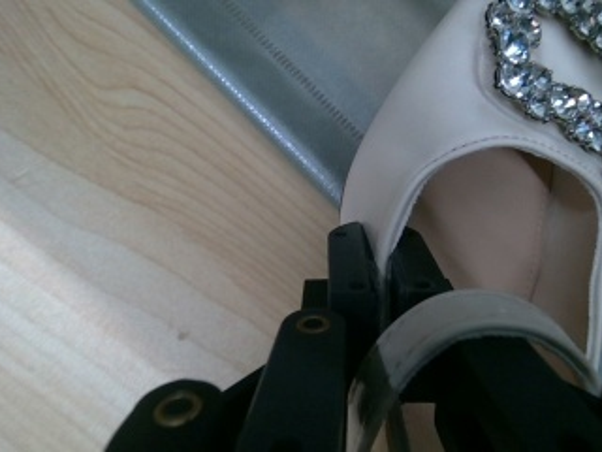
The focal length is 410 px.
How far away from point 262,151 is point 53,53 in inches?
3.32

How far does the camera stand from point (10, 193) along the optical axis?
0.500 feet

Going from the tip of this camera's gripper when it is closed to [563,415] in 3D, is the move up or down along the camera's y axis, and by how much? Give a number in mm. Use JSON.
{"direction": "down", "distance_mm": 18}

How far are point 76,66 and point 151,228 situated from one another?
0.067 meters

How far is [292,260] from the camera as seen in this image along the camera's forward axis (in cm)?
15.7

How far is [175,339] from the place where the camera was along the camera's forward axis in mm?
150

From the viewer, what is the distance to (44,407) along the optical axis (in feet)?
0.474

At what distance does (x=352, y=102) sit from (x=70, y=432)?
0.156m

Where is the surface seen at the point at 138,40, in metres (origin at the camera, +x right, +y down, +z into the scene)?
(-0.062, -0.071, 0.163)

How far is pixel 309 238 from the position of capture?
6.23 inches

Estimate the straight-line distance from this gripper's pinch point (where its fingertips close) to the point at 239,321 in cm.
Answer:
6.5

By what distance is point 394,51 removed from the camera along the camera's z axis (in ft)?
0.553

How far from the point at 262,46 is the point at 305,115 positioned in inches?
1.30

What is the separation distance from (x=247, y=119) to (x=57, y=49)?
0.242ft

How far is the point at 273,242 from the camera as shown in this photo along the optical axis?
157mm

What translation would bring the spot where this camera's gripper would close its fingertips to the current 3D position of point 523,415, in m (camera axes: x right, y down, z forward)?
(0.009, 0.018, -0.061)

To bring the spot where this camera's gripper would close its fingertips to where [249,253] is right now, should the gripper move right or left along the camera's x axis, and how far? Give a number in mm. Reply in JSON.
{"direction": "left", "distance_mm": 38}

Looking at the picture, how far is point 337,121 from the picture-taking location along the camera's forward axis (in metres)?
0.163

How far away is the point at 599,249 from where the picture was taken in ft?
0.389

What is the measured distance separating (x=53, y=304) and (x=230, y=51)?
11.2cm

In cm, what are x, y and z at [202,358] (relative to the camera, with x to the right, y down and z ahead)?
(-3.5, 4.8, 15.0)

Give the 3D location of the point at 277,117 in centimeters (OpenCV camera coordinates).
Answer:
(-0.9, -4.2, 16.1)
